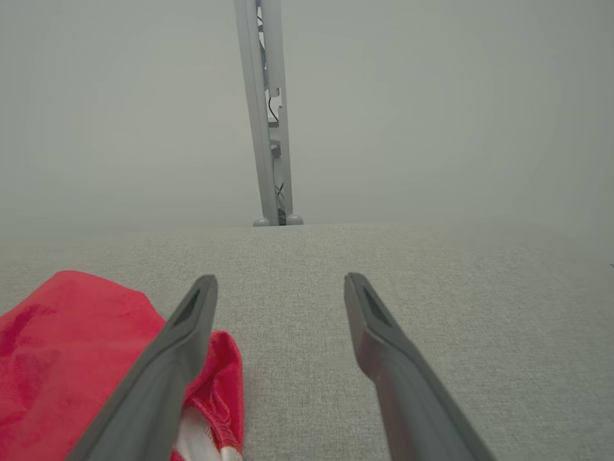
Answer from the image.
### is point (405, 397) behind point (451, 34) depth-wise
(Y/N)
N

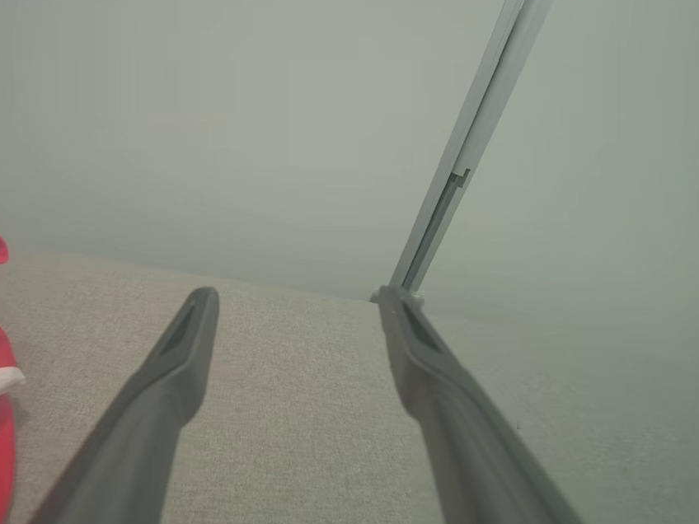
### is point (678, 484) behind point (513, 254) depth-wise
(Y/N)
N

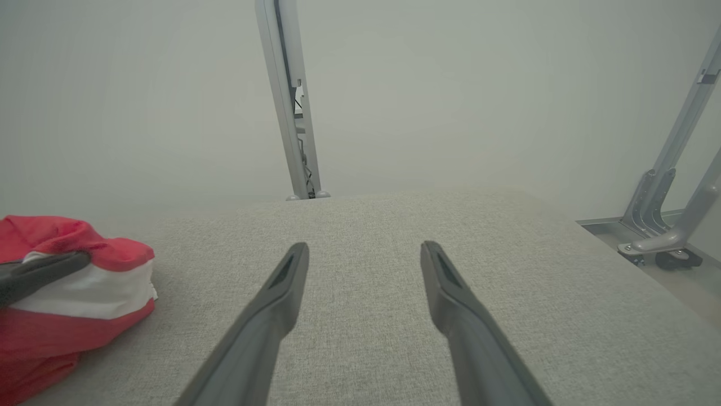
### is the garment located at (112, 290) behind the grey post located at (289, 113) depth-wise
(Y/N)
N

